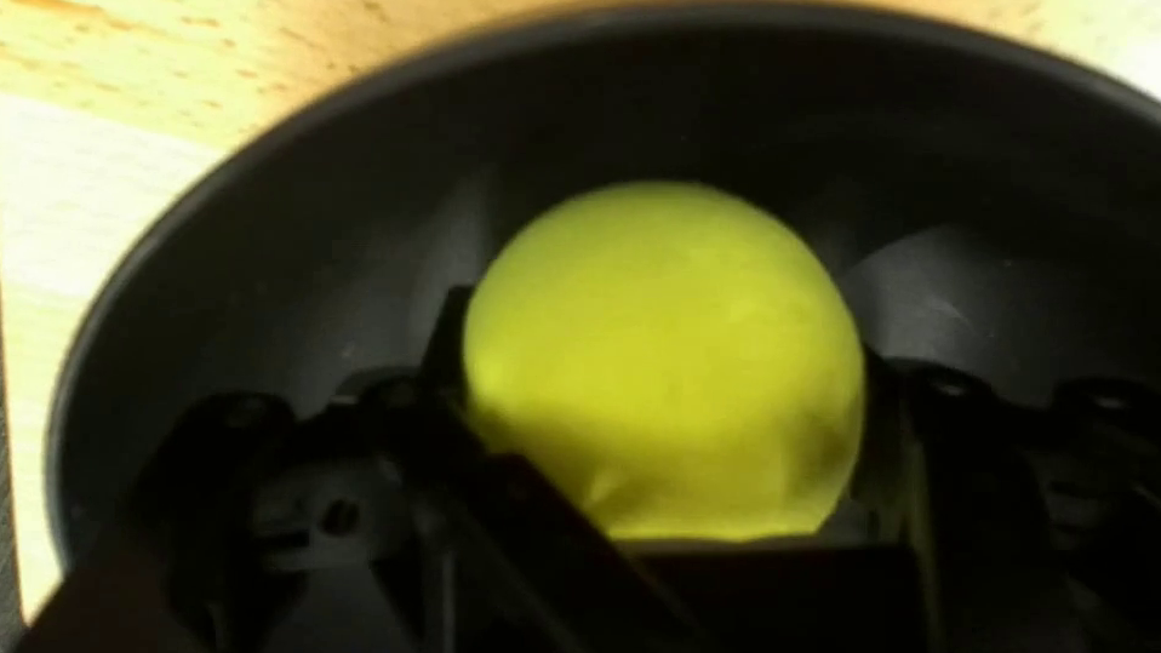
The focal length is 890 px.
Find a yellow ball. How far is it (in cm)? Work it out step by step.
Position in the image: (667, 357)
Opposite edges: (464, 361), (862, 361)
Size in the image = 862 - 464 = 398 px
True size: about 5.7 cm
Distance from the camera = focal length * true size / size in the image = 890 * 5.7 / 398 = 12.7 cm
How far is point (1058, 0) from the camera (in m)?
0.129
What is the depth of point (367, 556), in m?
0.121
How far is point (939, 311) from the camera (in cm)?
15.6
